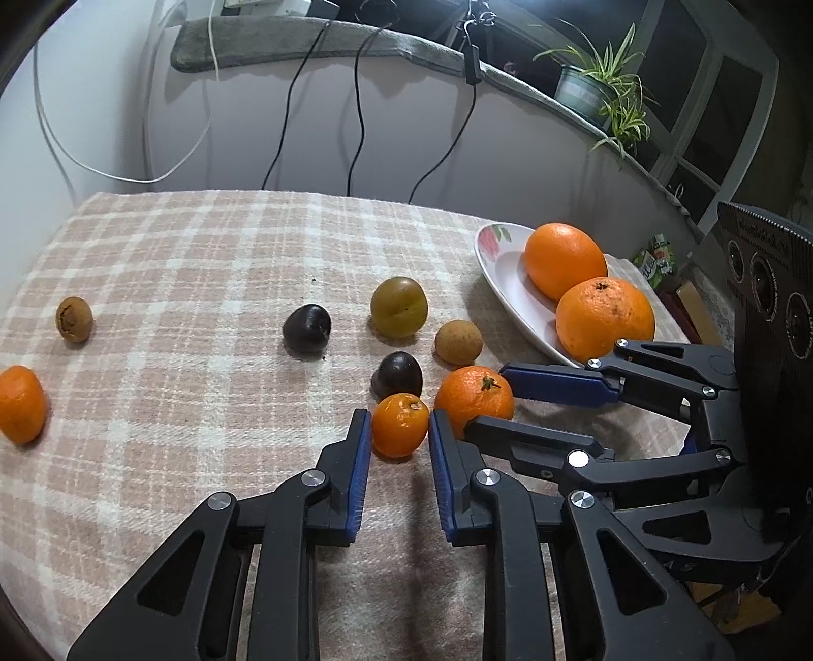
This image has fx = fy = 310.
### which one is more distant the dark fruit located at <306, 331> or the orange fruit located at <563, 258>
the orange fruit

### Could you tell me the width of the dark fruit located at <306, 331>?
2.4 cm

### Guess how far the smaller mandarin located at <402, 416> is from the lens.
11.9 cm

